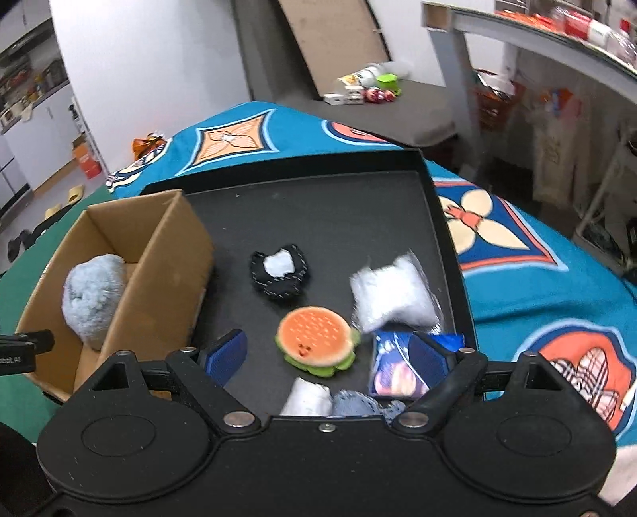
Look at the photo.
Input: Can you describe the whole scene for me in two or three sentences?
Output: A black tray sits on a table covered with a bright blue patterned cloth, holding a toy burger, a clear plastic packet with something white inside, a colourful printed packet and a few soft-looking items. An open cardboard box with a fluffy grey ball in it is at the left, and black gripper parts with blue pads fill the bottom of the view. Behind the table are a grey seat with small items on it, a cluttered side table and part of a kitchen.
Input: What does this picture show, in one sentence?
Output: It shows a gripper's view of a black tray of assorted small items, including a toy burger, beside an open cardboard box on a patterned blue cloth.
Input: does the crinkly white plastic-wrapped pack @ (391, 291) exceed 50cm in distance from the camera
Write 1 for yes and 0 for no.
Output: 0
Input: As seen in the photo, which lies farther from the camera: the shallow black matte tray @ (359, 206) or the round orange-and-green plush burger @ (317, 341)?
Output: The shallow black matte tray
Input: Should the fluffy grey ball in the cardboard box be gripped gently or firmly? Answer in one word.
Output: Gently
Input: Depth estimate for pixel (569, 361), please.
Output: 18.5cm
